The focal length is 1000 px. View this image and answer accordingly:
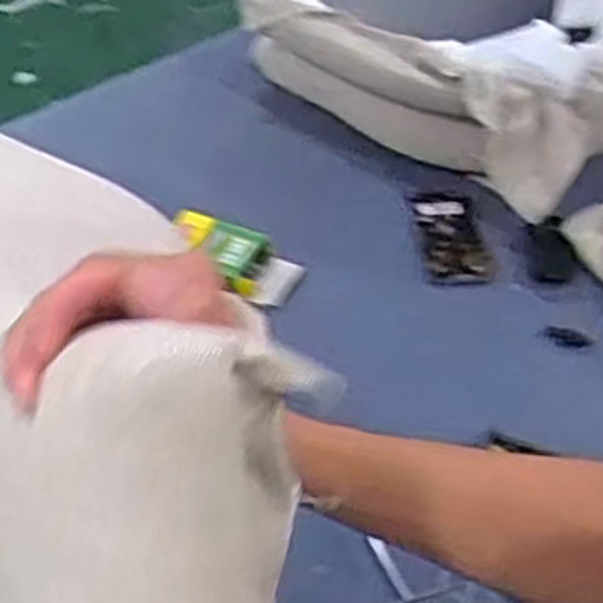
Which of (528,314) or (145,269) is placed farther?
(528,314)

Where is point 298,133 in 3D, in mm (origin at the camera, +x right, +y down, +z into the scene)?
(-5, -219, 1304)

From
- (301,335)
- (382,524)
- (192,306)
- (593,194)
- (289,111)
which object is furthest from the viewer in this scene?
(289,111)

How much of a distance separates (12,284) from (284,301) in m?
0.288

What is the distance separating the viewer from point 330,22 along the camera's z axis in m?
1.209

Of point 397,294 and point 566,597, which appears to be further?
point 397,294

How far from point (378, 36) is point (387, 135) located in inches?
5.06

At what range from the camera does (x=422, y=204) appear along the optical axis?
1198mm

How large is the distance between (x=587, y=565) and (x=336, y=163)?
0.855 m

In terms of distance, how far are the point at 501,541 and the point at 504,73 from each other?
784 mm

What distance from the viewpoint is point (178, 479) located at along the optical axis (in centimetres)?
32.5

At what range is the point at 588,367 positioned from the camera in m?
1.036

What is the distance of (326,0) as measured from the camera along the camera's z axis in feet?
4.305

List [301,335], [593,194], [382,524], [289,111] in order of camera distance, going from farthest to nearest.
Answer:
[289,111]
[593,194]
[301,335]
[382,524]

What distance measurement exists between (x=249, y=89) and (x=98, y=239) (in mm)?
385

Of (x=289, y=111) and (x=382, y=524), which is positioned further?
(x=289, y=111)

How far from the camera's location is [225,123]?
1310 millimetres

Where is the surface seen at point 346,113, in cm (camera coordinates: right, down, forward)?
(5.8, -24.3, 129.0)

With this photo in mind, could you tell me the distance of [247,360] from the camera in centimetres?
34.7

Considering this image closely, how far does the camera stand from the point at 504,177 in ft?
3.896

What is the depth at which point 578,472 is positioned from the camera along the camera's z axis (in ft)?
1.602

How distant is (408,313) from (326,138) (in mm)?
321

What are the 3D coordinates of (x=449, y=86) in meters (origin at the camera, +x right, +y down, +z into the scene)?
(0.169, -0.246, 1.145)
